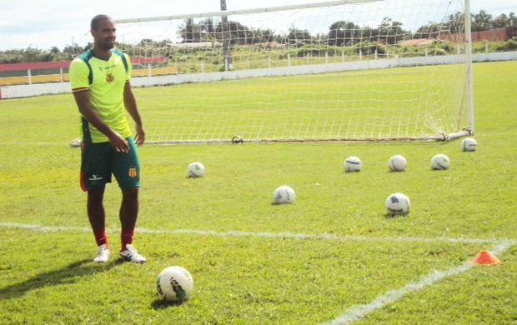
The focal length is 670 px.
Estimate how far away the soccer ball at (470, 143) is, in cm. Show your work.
Endpoints: (460, 144), (477, 144)
Actual span ~ 31.1 cm
Apparent span = 477 - 460 = 17 px
Depth = focal length * actual span / apparent span = 670 * 31.1 / 17 = 1225.7 cm
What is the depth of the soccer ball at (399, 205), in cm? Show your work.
Endpoints: (384, 204), (410, 204)
Actual span ~ 29.8 cm
Apparent span = 410 - 384 = 26 px
Depth = focal length * actual span / apparent span = 670 * 29.8 / 26 = 767.9 cm
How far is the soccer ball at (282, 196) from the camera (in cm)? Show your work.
Endpoints: (272, 195), (295, 195)
Actual span ~ 29.8 cm
Apparent span = 295 - 272 = 23 px
Depth = focal length * actual span / apparent span = 670 * 29.8 / 23 = 868.1 cm
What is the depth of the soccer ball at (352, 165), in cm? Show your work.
Endpoints: (343, 164), (361, 164)
Actual span ~ 30.0 cm
Apparent span = 361 - 343 = 18 px
Depth = focal length * actual span / apparent span = 670 * 30.0 / 18 = 1116.7 cm
